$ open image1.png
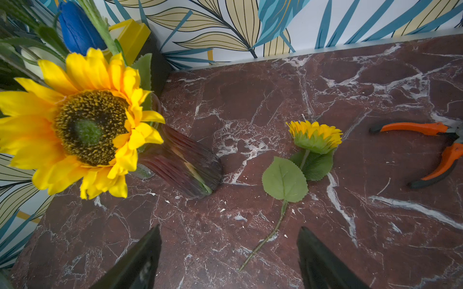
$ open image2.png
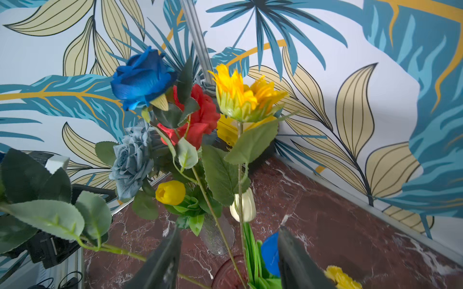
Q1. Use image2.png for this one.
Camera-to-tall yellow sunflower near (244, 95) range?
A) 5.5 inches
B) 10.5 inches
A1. A)

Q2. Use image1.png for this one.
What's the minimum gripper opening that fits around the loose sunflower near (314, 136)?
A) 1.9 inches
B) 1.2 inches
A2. A)

